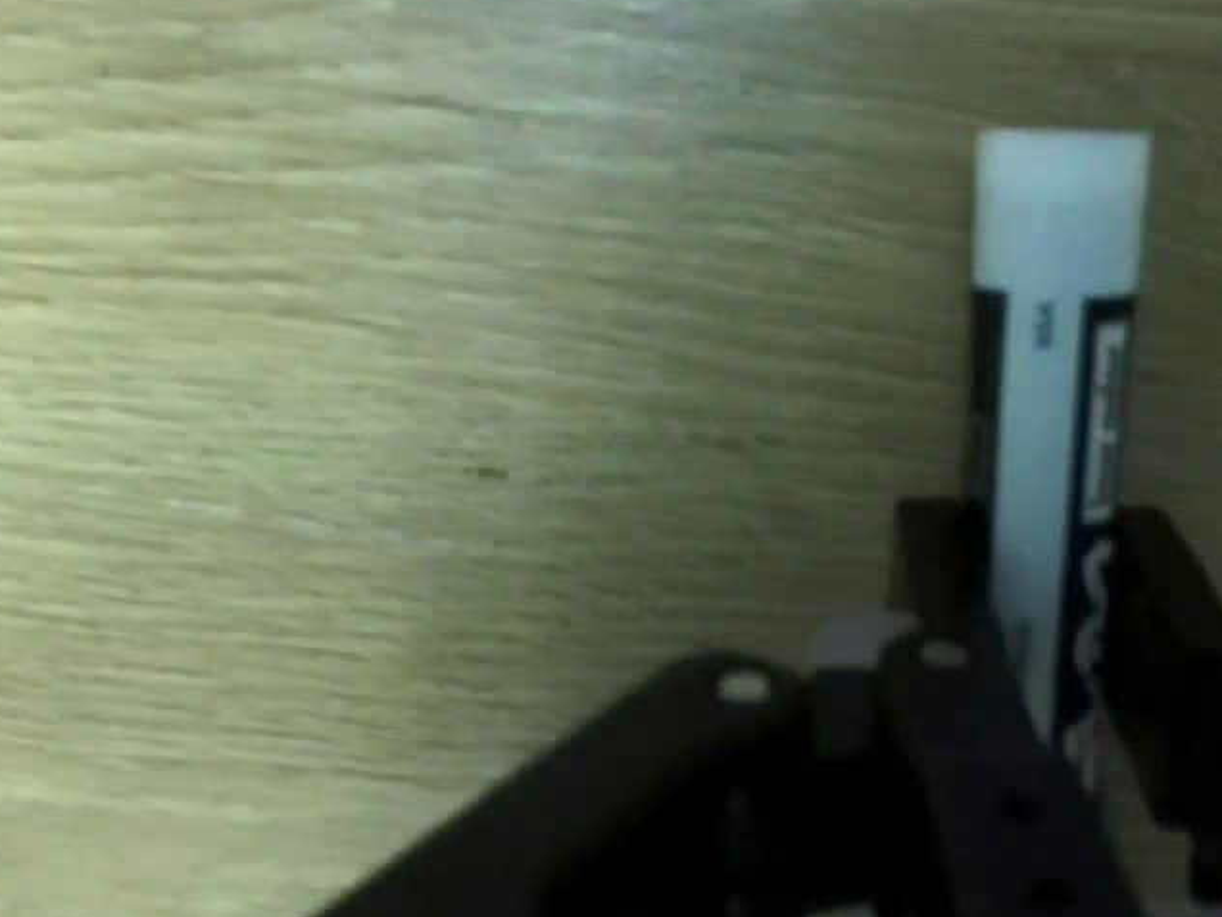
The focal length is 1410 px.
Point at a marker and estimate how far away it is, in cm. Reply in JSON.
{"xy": [1059, 187], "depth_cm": 14.3}
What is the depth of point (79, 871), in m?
0.184
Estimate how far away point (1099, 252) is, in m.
0.144
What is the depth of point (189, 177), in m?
0.164
